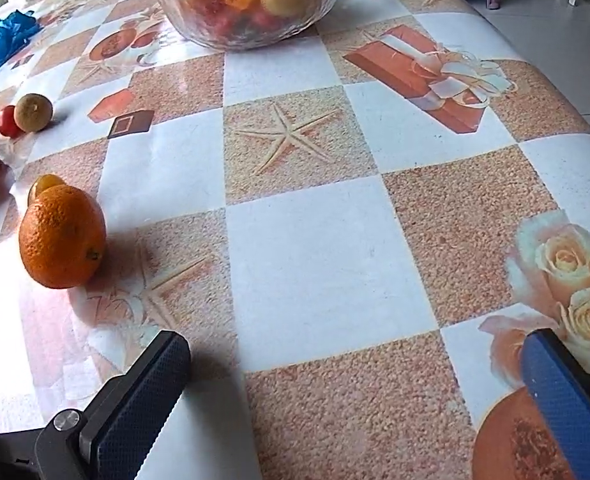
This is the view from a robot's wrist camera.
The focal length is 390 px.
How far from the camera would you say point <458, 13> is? 220 millimeters
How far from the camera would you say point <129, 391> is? 85 millimeters
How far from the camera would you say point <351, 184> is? 151 millimeters
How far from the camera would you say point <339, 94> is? 186 millimeters
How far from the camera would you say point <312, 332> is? 120 millimeters
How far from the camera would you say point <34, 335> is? 130 millimeters
